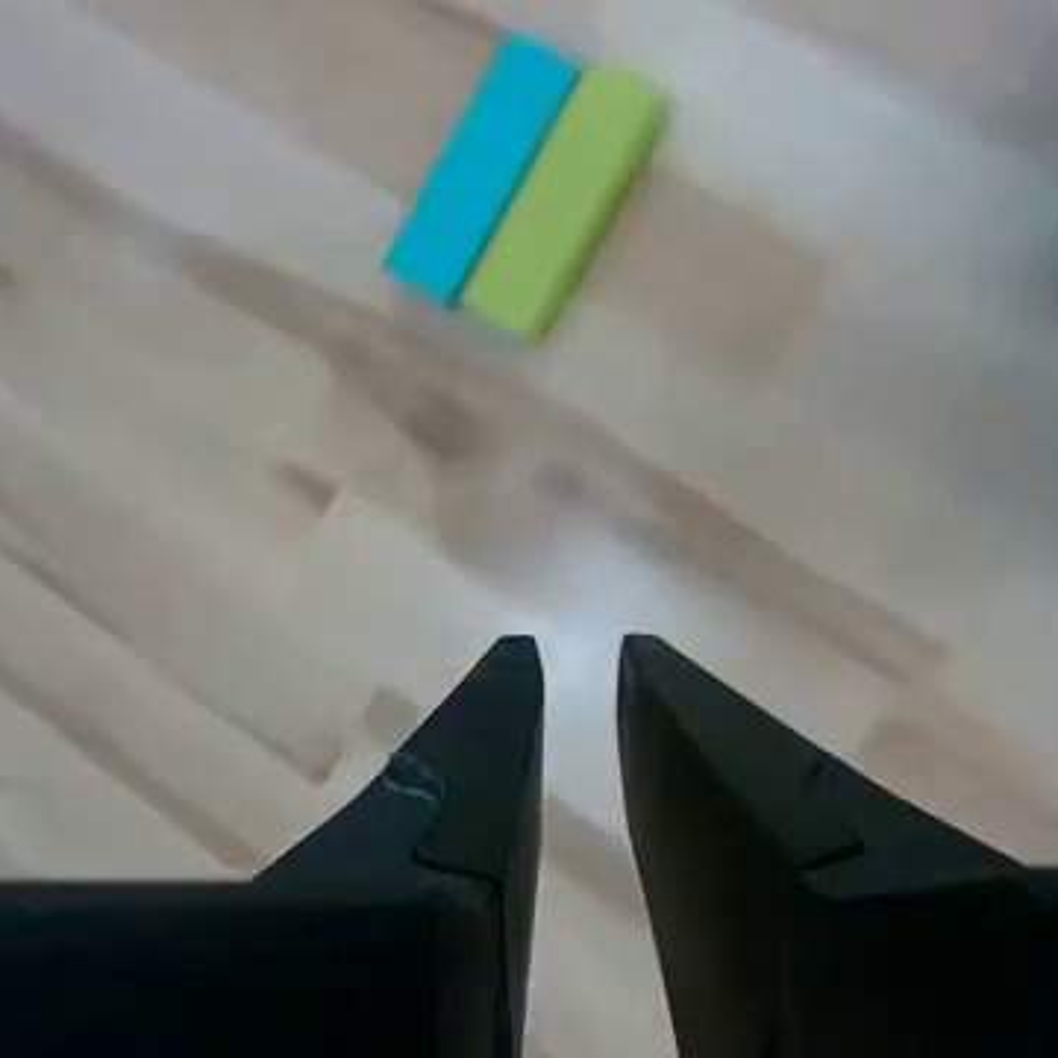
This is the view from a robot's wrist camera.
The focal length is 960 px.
> How wide is the yellow-green block at [592, 157] from the gripper's point of view? Measure in inches.
About 1.0 in.
> Estimate depth: the cyan-blue block at [474, 177]. Measure in inches.
About 10.7 in.
> Looking at this picture, how long is the yellow-green block at [592, 157]? Measure in inches.
About 3.1 in.
